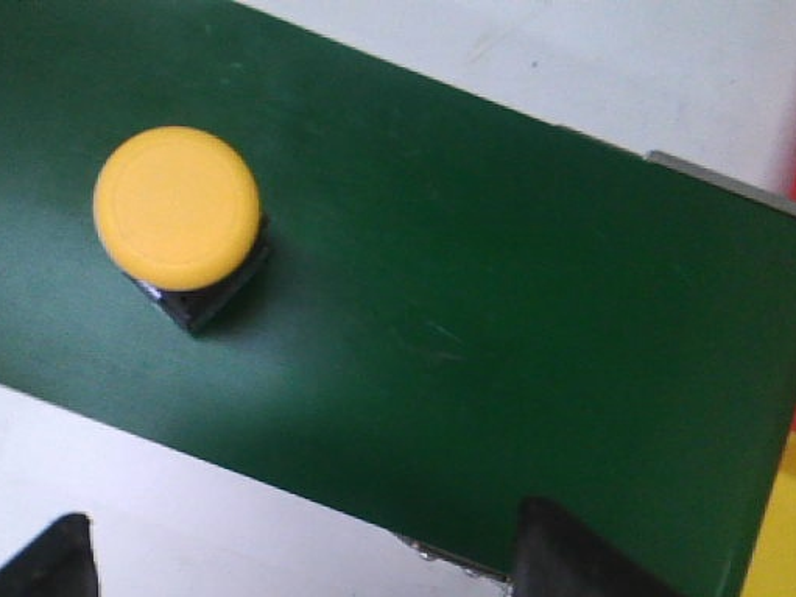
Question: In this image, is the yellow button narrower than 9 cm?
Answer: Yes

